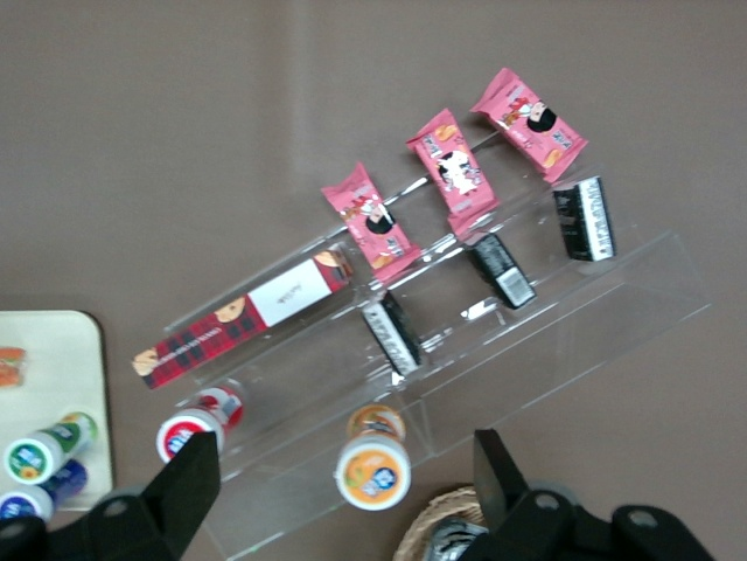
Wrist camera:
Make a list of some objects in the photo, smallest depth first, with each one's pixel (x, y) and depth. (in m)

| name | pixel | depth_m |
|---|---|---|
| white bottle orange lid | [372, 471] | 0.338 |
| black small box | [581, 206] | 0.401 |
| white bottle green lid | [172, 436] | 0.404 |
| black small box | [489, 255] | 0.408 |
| black small box | [385, 318] | 0.417 |
| white bottle red lid | [217, 410] | 0.436 |
| pink snack packet | [508, 102] | 0.467 |
| pink snack packet | [441, 146] | 0.474 |
| pink snack packet | [383, 242] | 0.487 |
| white bottle green lid | [33, 459] | 0.505 |
| white bottle green lid | [26, 500] | 0.511 |
| wicker basket | [462, 503] | 0.532 |
| orange snack packet | [12, 359] | 0.566 |
| clear acrylic display stand | [302, 379] | 0.568 |
| white tray | [64, 368] | 0.581 |

